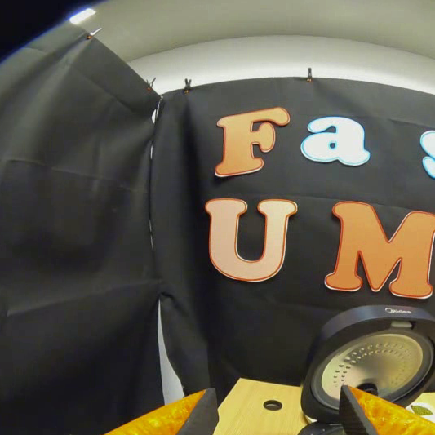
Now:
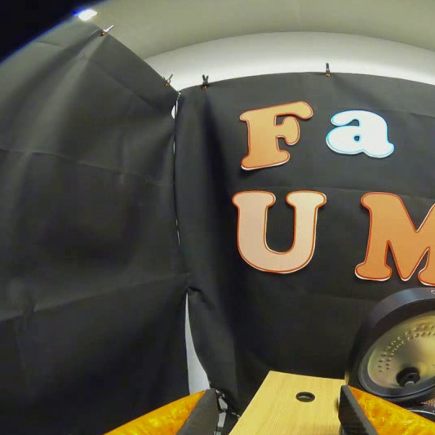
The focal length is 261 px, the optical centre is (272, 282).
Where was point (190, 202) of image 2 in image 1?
[164, 208]
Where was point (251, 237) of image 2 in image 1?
[223, 244]
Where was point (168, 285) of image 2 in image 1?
[140, 291]
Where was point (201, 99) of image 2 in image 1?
[181, 104]
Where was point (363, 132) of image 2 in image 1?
[339, 139]
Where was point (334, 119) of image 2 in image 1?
[310, 126]
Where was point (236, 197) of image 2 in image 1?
[208, 205]
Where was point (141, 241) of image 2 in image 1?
[114, 248]
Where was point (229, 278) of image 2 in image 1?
[202, 285]
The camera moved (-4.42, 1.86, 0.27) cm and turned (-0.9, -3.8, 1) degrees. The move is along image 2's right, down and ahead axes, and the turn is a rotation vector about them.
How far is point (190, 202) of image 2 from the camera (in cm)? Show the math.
Match in image 1: (164, 208)
Lens distortion: too large to triangulate
Depth ≈ 94.3 cm
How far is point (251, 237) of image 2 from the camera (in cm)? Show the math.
Match in image 1: (223, 244)
Lens distortion: too large to triangulate
Depth ≈ 91.0 cm
